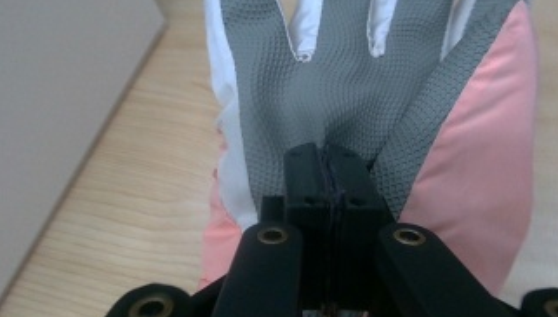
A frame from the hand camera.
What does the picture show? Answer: It shows a black gripper over a pink, gray and white glove on a light wood-grain surface.
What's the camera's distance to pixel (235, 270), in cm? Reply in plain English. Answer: From where the picture was taken, pixel (235, 270) is about 6.2 cm away.
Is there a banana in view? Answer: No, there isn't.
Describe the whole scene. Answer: A glove with a gray textured palm, white parts and pink fabric lies on a light wood-grain surface. A black gripper reaches in from the bottom of the view, with its jaws over the glove. A plain gray surface fills the upper left corner.
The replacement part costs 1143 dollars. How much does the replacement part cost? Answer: The replacement part costs 1143 dollars.
